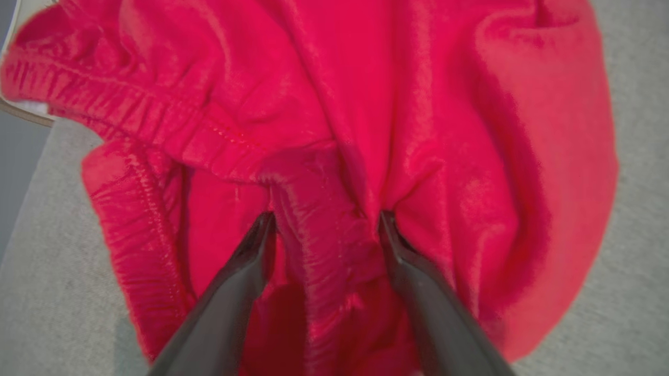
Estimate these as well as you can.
1. Point (613, 350) closer than 6 cm to the lens? Return a boolean.
False
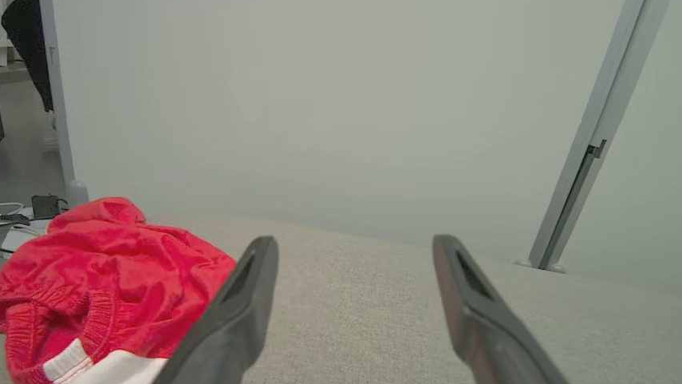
2. Point (609, 301) closer than 66 cm to the lens? Return a boolean.
True
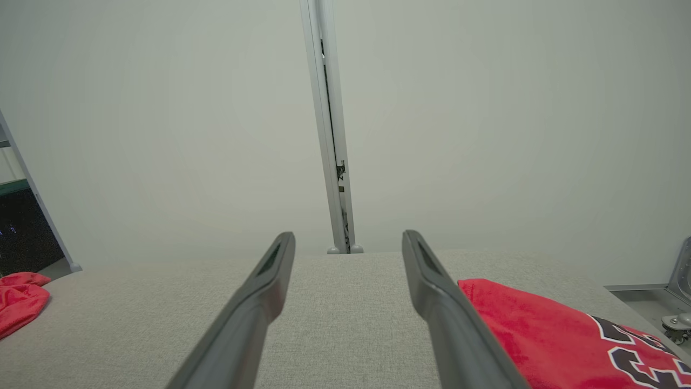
3. Point (254, 173) closer than 40 cm to the lens? Return a boolean.
False
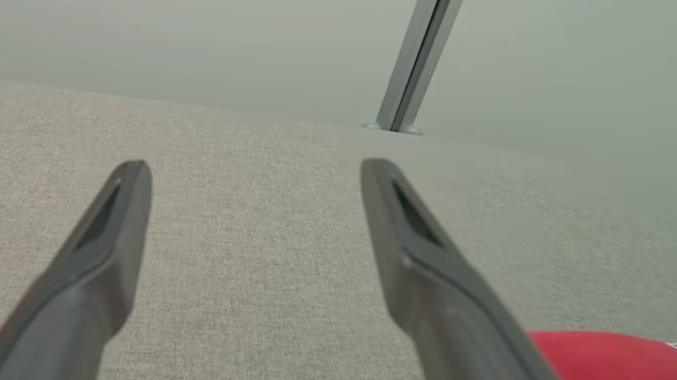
4. Point (72, 259) closer than 17 cm to the lens? Return a boolean.
True
